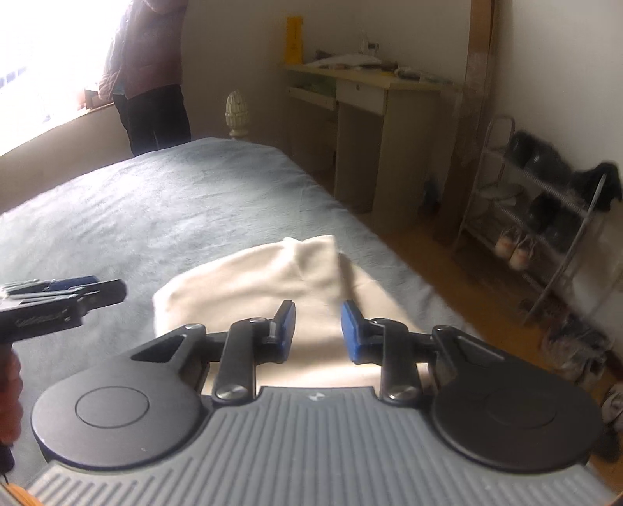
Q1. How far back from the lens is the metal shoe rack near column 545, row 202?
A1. approx. 74.8 cm

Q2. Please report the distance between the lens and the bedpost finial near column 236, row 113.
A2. approx. 87.3 cm

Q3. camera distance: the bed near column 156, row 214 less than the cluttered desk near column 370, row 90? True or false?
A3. true

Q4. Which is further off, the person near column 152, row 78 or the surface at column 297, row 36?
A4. the surface at column 297, row 36

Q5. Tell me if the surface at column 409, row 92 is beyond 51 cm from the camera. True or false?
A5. true

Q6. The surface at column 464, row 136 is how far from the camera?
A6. approx. 103.2 cm

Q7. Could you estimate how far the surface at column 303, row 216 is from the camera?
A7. approx. 52.8 cm

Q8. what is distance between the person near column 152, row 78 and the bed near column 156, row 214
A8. approx. 80.8 cm

